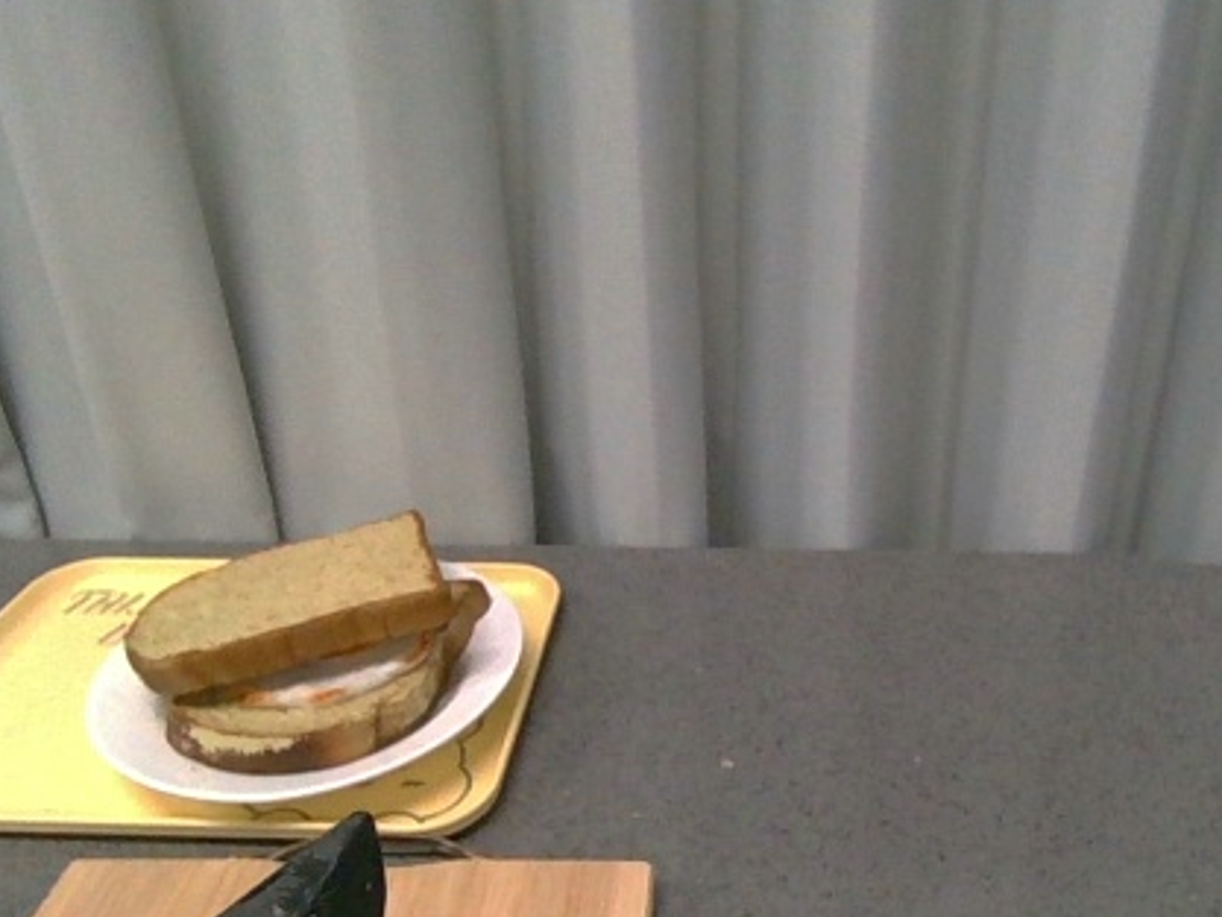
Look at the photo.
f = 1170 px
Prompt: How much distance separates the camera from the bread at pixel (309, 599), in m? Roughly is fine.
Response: 0.52 m

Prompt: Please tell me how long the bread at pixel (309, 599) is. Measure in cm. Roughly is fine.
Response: 14 cm

